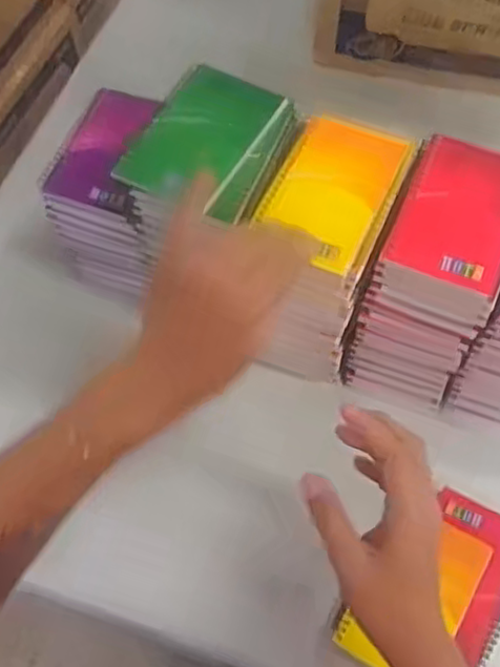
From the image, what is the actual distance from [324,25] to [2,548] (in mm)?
679

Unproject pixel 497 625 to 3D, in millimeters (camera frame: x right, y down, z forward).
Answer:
(203, 240, 573)

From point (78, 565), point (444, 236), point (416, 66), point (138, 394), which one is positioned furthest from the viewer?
point (416, 66)

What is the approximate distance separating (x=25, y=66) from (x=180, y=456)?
0.720 meters

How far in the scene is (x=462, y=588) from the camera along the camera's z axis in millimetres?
573

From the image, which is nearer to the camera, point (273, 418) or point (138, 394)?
point (138, 394)

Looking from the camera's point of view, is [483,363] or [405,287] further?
[483,363]

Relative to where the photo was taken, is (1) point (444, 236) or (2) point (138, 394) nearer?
(2) point (138, 394)

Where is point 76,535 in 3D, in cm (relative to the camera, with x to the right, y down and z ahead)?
(-15.0, 17.6, 61.1)

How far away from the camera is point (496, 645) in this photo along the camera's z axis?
56.2cm

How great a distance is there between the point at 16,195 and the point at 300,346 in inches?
13.99

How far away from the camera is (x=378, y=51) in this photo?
2.791 ft

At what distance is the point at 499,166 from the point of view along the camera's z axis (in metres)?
0.552

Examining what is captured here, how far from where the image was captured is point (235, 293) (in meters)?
0.424

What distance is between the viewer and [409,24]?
816mm

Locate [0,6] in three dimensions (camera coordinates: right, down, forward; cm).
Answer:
(-33.6, -43.9, 97.8)

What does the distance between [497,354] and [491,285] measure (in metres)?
0.129

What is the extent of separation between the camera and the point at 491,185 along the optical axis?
538 millimetres

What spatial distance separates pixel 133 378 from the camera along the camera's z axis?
432 mm

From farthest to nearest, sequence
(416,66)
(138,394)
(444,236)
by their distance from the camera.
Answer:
(416,66) > (444,236) > (138,394)

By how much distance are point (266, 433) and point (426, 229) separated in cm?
24.3

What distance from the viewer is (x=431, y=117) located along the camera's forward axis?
0.887 metres

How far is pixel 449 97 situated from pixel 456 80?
0.82 inches
